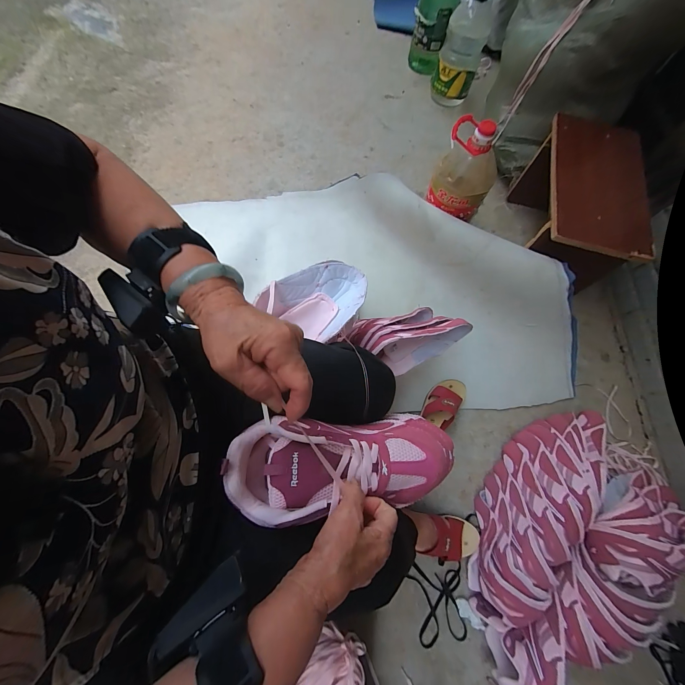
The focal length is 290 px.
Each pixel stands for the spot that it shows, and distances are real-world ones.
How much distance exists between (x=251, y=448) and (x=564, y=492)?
0.66 m

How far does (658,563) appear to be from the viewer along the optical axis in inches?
20.34

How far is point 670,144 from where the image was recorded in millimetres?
833

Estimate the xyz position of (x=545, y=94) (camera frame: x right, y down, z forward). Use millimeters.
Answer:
(614, -751, 871)

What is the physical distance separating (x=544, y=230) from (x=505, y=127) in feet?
1.59

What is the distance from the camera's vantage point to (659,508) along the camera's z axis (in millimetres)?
590

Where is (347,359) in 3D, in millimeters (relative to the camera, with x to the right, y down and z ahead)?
(7, 24, 404)

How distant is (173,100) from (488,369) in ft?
5.21

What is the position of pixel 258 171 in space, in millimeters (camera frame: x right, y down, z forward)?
(-307, -627, 1052)

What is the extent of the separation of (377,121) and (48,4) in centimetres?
158.6

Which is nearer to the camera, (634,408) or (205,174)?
(634,408)

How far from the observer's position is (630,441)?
2.553ft

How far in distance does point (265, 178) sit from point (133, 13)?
1.14 metres

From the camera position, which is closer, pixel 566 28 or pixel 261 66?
pixel 566 28

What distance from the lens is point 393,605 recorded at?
26.05 inches

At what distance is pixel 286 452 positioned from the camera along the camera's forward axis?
0.31 meters

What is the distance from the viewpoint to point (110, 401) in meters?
0.20

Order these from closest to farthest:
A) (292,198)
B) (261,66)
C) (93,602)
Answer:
(93,602) → (292,198) → (261,66)

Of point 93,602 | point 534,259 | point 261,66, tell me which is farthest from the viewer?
point 261,66

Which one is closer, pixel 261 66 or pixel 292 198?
pixel 292 198

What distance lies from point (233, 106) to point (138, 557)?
1.50 metres

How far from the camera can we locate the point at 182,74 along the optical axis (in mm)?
1232

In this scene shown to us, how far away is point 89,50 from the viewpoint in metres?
1.22
